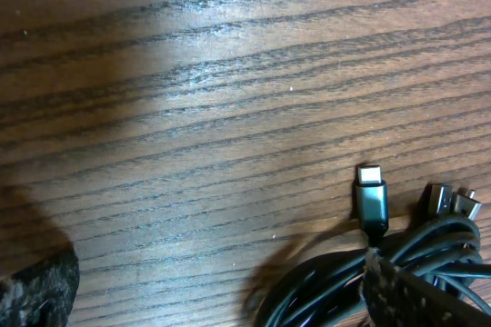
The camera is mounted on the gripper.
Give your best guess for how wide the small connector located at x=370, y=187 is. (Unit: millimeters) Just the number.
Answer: 11
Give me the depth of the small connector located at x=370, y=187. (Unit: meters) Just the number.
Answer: 0.119
